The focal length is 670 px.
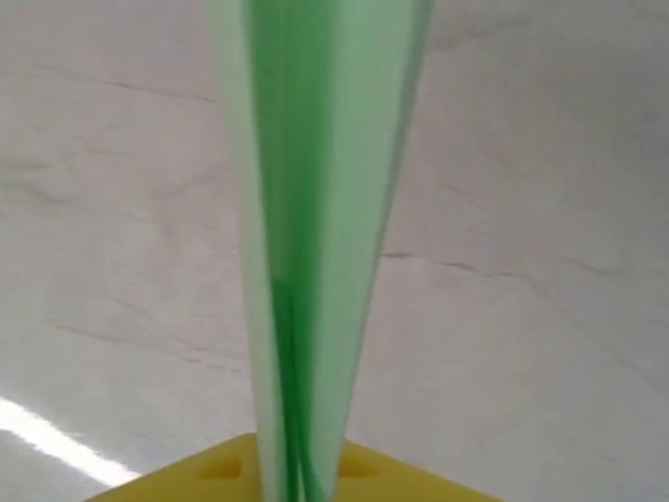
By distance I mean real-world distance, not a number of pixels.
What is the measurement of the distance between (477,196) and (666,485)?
120 mm

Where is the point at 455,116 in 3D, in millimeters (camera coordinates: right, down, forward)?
(45, -50, 252)

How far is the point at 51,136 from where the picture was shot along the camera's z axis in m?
0.259

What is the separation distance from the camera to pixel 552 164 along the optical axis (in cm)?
25.1

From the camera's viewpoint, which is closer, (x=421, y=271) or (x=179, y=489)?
(x=179, y=489)

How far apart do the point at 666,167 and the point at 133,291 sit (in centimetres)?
20.3

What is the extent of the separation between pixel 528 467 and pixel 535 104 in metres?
0.131

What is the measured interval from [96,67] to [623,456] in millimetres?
246

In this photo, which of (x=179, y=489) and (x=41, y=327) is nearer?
(x=179, y=489)

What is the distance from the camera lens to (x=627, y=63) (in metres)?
0.250

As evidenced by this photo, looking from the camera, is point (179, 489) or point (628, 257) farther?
point (628, 257)

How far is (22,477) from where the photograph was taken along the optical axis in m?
0.257

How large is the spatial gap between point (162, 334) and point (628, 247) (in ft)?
0.574

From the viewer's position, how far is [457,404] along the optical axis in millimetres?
251

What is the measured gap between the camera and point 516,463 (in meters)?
0.249

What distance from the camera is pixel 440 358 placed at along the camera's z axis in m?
0.251

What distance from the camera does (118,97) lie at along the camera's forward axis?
0.258 m

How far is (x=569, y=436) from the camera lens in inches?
9.79

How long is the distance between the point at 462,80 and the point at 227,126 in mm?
91

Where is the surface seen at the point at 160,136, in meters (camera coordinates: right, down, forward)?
(-0.068, -0.045, 0.257)

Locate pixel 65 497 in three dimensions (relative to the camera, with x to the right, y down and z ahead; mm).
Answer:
(-105, 96, 256)
